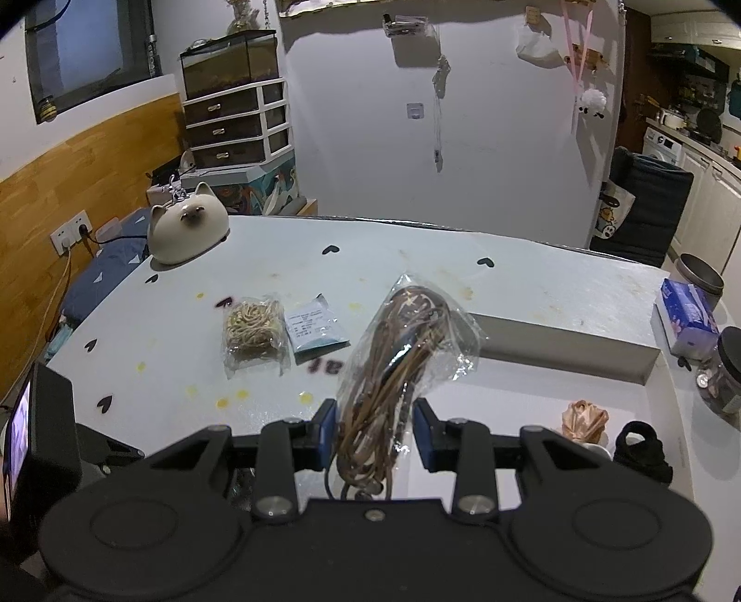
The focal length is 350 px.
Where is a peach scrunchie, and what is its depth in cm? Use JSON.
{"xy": [585, 419], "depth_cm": 26.9}
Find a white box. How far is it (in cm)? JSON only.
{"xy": [570, 341], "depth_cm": 34.1}
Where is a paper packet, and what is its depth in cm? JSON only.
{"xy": [315, 331], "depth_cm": 41.6}
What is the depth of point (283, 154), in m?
1.119
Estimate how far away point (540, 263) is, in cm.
51.5
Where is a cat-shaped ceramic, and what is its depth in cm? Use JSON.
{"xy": [188, 229], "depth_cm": 56.0}
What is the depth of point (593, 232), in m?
1.094
